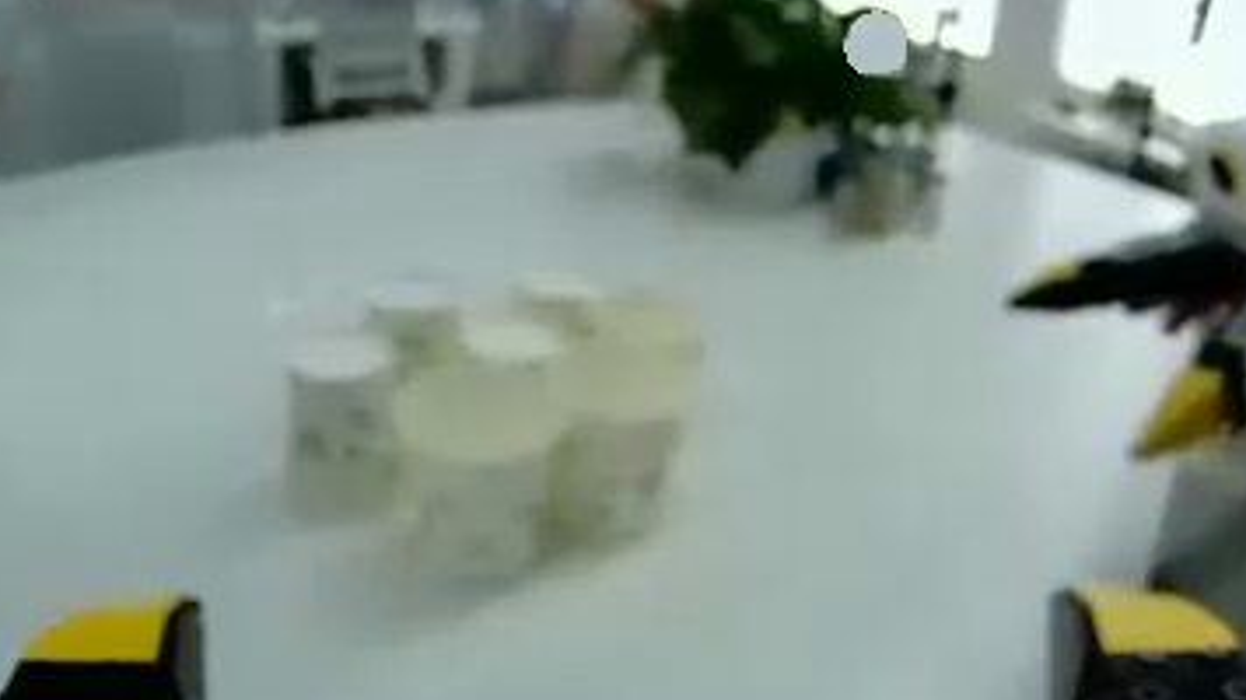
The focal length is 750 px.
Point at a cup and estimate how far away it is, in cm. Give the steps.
Pixel: (481, 432)
Opposite edges: (402, 458), (547, 484)
Span in pixels = √((547 - 402)² + (484 - 458)²) = 147 px
Physical span ≈ 6.1 cm
Distance = focal length × physical span / span in pixels = 750 × 6.1 / 147 = 31.1 cm
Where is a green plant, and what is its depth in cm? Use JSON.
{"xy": [754, 57], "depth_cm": 79.1}
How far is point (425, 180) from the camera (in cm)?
90.8
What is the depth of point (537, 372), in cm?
35.1
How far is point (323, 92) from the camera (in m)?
2.73
